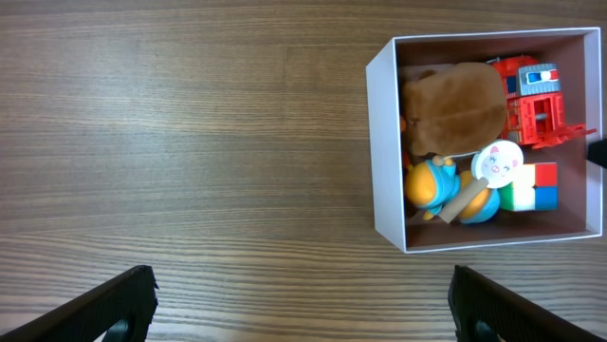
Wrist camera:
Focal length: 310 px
Which is at a greater distance from the camera, the spot at pixel [500, 179] or the spot at pixel [376, 270]? spot at pixel [376, 270]
what is distance of the spot at pixel [22, 228] to the camera
I need it in cm. Round it. Leave out the unit. 34
Could you estimate how far the spot at pixel [38, 38] is from the camera? I need it in cm. Round it. Leave out the unit. 33
